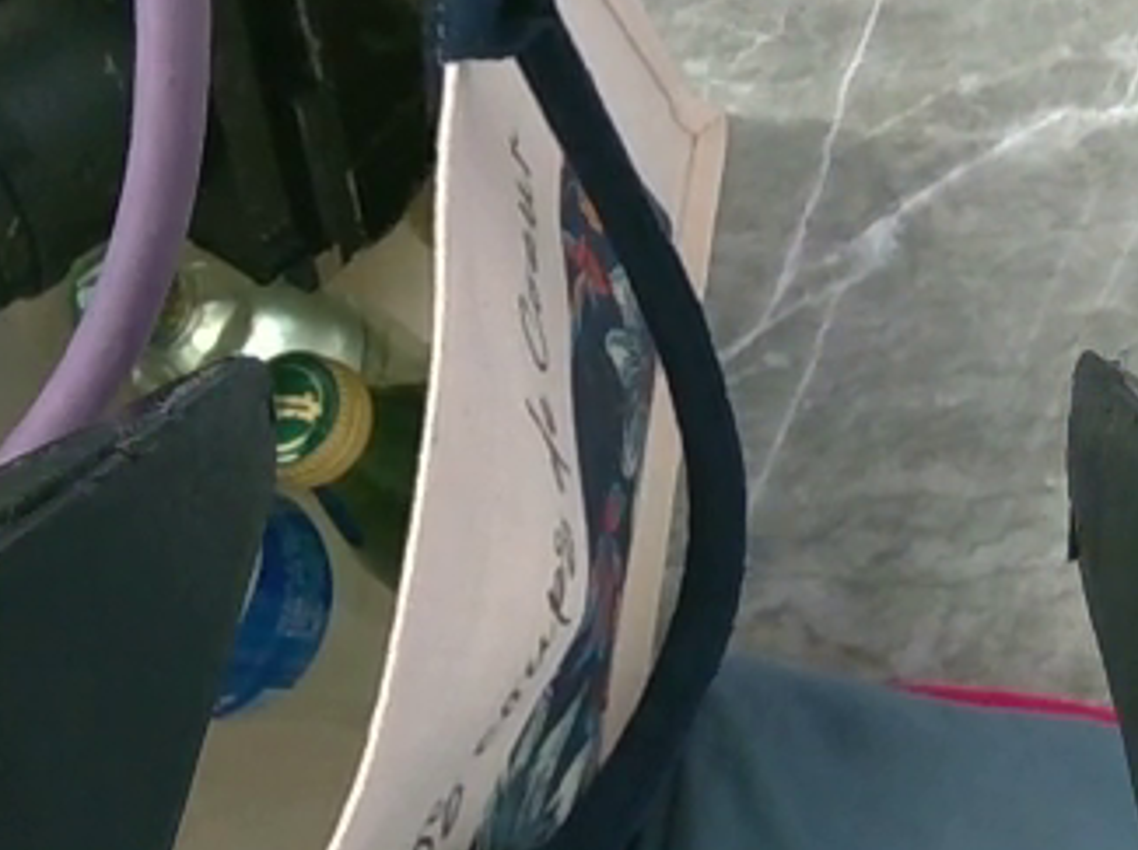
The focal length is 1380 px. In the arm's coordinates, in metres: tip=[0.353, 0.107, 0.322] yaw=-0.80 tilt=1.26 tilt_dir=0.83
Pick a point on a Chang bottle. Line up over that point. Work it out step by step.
Chang bottle: at (351, 438)
Spot straight below the gripper: (895, 641)
Offset right in the image ≈ -0.099 m
Offset up in the image ≈ 0.028 m
Image right, in the arm's axes = (cos(yaw), sin(yaw)) = (cos(-0.80), sin(-0.80)) = (0.697, -0.717)
Image up, in the arm's axes = (-sin(yaw), cos(yaw)) = (0.717, 0.697)
Move = offset right × image right + offset up × image up = -0.099 × (0.697, -0.717) + 0.028 × (0.717, 0.697) = (-0.049, 0.090) m
Goal = tip + move = (0.353, 0.107) + (-0.049, 0.090) = (0.304, 0.197) m
Length of the move = √((-0.049)² + 0.090²) = 0.102 m
Lined up to begin with (within 0.02 m)? 0.102 ≥ 0.02, so no
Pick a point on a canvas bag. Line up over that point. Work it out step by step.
Canvas bag: at (460, 722)
Spot straight below the gripper: (895, 641)
Offset right in the image ≈ -0.056 m
Offset up in the image ≈ -0.031 m
Image right, in the arm's axes = (cos(yaw), sin(yaw)) = (cos(-0.80), sin(-0.80)) = (0.697, -0.717)
Image up, in the arm's axes = (-sin(yaw), cos(yaw)) = (0.717, 0.697)
Move = offset right × image right + offset up × image up = -0.056 × (0.697, -0.717) + (-0.031) × (0.717, 0.697) = (-0.061, 0.019) m
Goal = tip + move = (0.353, 0.107) + (-0.061, 0.019) = (0.292, 0.126) m
Length of the move = √((-0.061)² + 0.019²) = 0.064 m
Lined up to begin with (within 0.02 m)? 0.064 ≥ 0.02, so no
